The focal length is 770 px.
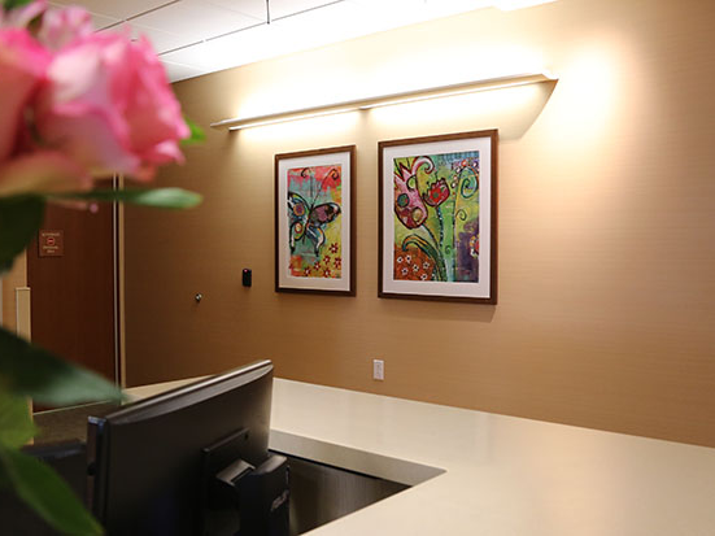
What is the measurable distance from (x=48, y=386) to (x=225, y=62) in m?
4.86

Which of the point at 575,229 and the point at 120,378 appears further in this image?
the point at 120,378

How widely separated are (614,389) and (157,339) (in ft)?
11.0

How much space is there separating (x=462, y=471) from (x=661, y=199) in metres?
2.22

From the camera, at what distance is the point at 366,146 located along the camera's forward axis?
4.41 meters

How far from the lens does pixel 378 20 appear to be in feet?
13.5

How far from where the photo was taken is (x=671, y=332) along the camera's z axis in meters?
3.44

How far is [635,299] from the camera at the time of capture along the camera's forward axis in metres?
3.53

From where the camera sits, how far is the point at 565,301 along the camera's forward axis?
3.73 meters

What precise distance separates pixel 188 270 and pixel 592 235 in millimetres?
2903

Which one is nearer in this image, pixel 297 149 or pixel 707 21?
pixel 707 21

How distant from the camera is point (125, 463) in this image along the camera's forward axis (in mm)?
1069

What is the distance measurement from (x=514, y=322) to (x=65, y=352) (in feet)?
11.2

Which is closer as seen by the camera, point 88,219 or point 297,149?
point 297,149

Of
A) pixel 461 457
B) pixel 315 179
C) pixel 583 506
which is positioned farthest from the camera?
pixel 315 179

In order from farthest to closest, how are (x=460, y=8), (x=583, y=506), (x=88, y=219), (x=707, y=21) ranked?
1. (x=88, y=219)
2. (x=460, y=8)
3. (x=707, y=21)
4. (x=583, y=506)

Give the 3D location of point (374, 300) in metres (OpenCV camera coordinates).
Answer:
(0.09, 0.19, 4.41)

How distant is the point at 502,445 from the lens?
1.89 m

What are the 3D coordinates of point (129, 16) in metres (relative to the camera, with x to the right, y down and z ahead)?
(-1.20, -1.32, 3.97)

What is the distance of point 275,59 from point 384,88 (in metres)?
0.91

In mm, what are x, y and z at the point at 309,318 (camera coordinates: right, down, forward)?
(-296, 311, 4709)

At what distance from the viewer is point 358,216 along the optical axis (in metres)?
4.45

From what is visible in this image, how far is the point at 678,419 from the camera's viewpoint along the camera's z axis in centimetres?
344
